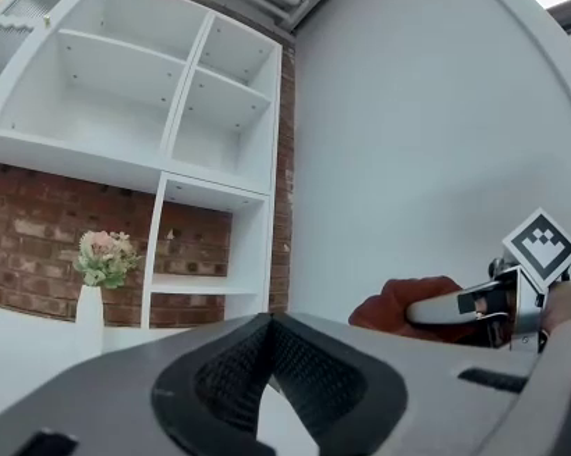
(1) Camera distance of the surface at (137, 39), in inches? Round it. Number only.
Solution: 21
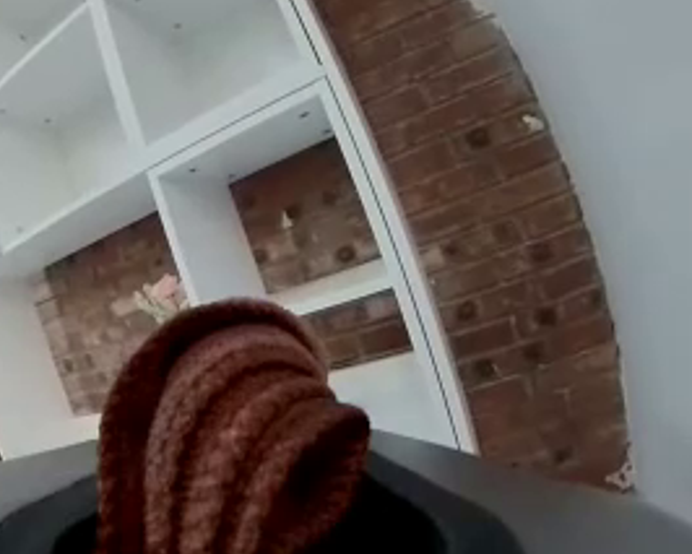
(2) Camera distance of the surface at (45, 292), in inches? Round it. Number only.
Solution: 38
